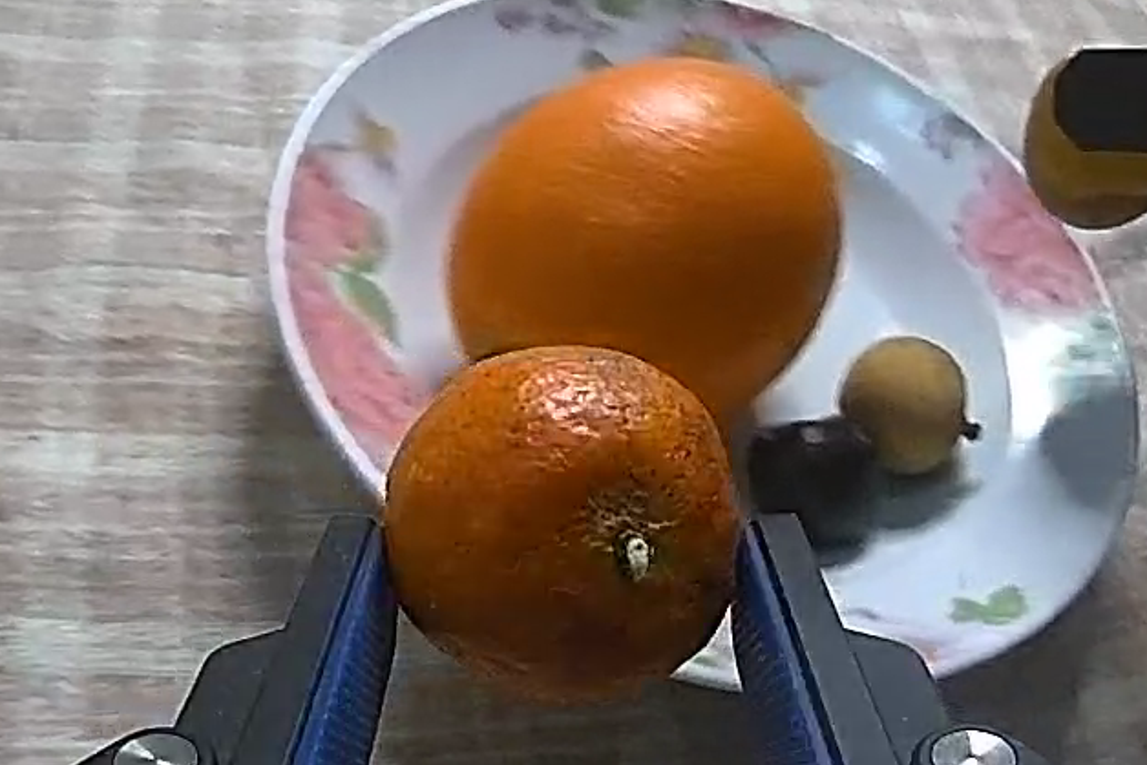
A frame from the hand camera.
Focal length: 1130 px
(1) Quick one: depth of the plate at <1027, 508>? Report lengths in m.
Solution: About 0.201 metres
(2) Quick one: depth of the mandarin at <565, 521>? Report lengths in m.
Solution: About 0.105 metres
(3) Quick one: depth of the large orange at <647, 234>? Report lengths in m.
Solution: About 0.175 metres
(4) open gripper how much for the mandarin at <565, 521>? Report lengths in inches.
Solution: About 1.4 inches
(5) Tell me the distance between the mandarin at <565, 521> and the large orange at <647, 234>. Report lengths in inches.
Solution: About 3.0 inches
